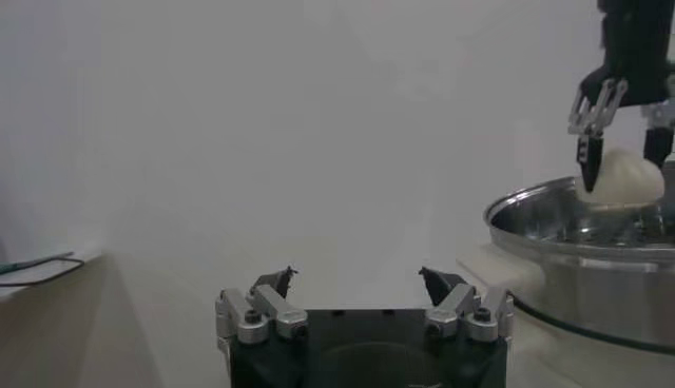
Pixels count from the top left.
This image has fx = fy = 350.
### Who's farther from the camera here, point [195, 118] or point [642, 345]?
point [195, 118]

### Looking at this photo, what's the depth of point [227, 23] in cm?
58.0

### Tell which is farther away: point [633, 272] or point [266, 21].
point [266, 21]

